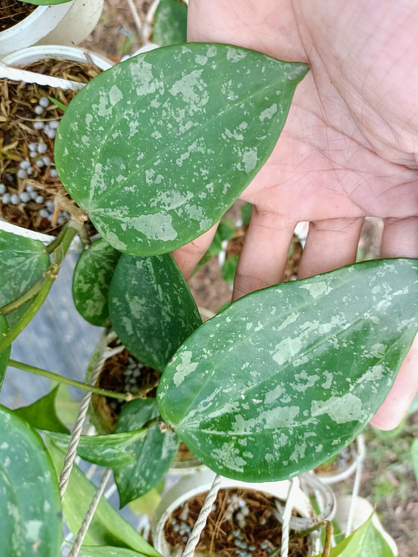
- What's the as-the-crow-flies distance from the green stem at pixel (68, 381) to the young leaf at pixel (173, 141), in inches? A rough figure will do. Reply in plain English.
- Close to 4 inches.
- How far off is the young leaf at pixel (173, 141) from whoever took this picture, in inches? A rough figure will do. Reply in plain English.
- 9 inches.
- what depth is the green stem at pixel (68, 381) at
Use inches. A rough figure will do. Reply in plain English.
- About 10 inches.
